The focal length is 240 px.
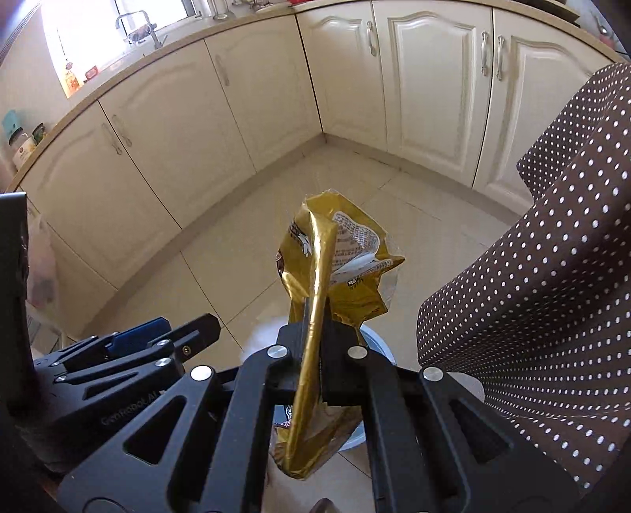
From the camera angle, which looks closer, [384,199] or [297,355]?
[297,355]

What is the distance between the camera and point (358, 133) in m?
1.042

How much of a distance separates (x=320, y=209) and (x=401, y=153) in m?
0.965

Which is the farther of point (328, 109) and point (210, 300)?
point (328, 109)

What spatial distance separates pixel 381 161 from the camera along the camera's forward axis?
3.564 feet

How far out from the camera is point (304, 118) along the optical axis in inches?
42.98

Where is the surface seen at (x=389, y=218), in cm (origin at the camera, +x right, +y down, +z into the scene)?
(26.9, -9.0, 87.0)

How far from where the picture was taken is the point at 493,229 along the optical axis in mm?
740

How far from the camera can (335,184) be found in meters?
1.047

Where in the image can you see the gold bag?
(335, 268)

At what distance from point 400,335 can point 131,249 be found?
103.3cm

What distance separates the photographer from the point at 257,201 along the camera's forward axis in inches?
42.65

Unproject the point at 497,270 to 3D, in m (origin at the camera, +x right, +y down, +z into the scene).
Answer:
(0.155, 0.023, 0.166)

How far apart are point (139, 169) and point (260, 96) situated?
1.860 feet

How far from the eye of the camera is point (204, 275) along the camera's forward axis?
0.872m

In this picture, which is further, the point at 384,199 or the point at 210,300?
the point at 384,199

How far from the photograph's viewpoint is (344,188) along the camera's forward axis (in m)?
1.019

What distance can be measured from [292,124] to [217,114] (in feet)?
1.283
